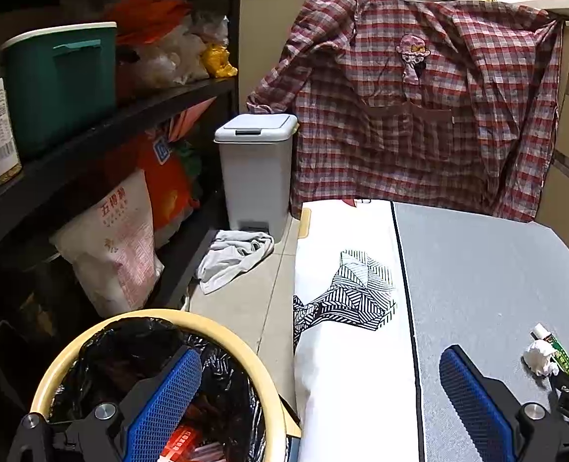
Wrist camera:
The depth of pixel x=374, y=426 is 18 centimeters.
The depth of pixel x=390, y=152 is 90 centimeters.
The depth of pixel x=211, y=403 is 28 centimeters.
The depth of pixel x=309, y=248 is 37 centimeters.
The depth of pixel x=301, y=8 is 72 centimeters.
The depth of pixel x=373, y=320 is 27 centimeters.
